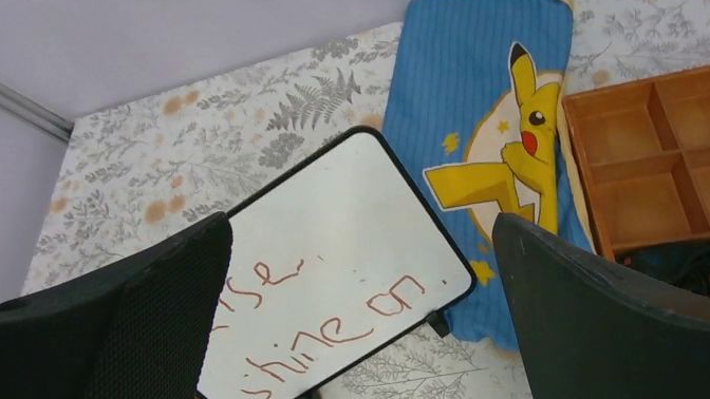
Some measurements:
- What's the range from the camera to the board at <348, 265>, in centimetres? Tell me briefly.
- Looks like 42.2 centimeters.
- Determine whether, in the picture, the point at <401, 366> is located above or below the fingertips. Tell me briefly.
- In the picture, the point at <401, 366> is below the fingertips.
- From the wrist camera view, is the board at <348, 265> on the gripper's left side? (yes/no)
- yes
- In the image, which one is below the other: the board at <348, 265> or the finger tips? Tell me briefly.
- In the image, the board at <348, 265> is below the finger tips.
